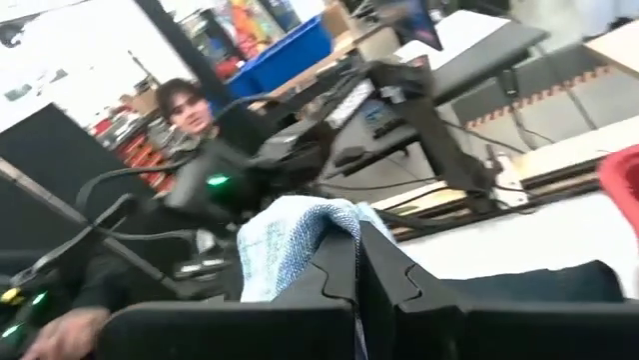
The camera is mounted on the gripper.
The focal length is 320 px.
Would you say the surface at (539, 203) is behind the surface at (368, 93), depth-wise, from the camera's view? yes
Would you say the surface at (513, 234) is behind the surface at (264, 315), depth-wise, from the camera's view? yes
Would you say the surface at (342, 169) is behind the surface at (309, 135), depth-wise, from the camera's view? yes
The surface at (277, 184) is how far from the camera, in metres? 0.344 m
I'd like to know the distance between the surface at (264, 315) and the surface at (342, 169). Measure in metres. 1.073 m
